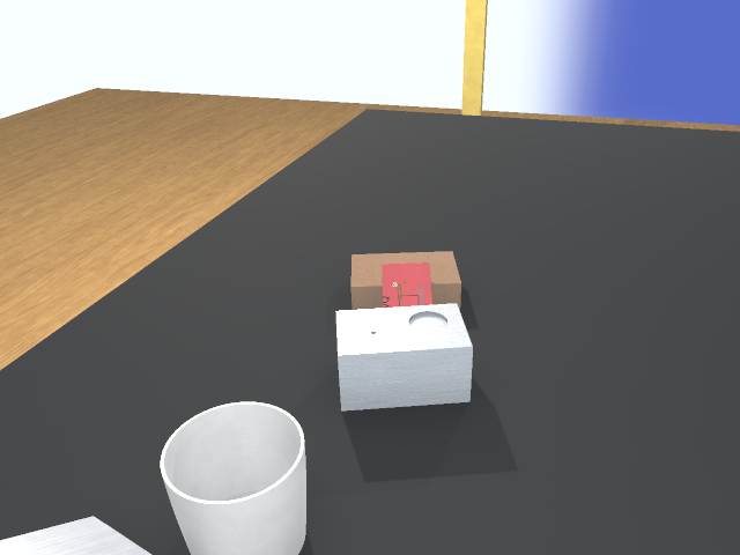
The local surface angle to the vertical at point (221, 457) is 4°.
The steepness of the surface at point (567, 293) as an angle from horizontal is 0°.
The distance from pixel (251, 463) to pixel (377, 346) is 13.2 cm.
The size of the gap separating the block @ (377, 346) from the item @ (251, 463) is 9.1 cm.
